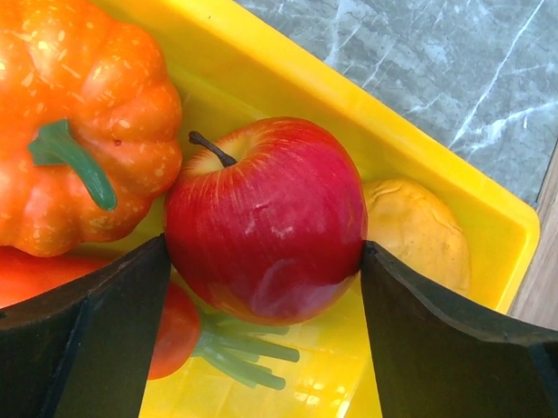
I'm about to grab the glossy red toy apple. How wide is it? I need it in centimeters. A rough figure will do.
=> Approximately 7 cm
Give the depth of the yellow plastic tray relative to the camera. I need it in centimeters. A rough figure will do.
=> Approximately 18 cm
